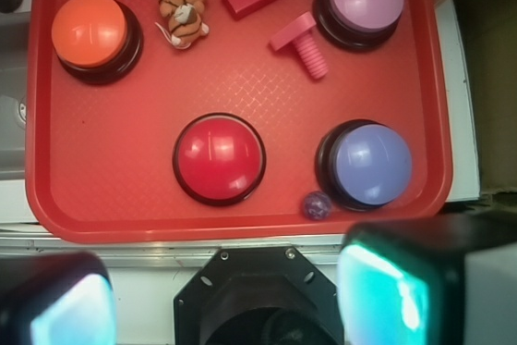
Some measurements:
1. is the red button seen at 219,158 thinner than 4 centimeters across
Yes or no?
No
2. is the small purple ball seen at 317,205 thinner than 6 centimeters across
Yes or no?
Yes
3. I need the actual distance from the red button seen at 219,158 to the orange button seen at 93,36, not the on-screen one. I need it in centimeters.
15.8 centimeters
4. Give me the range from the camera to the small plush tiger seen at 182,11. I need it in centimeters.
27.0 centimeters
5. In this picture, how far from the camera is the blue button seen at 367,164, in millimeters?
267 millimeters
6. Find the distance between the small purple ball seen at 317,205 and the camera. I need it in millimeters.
286 millimeters
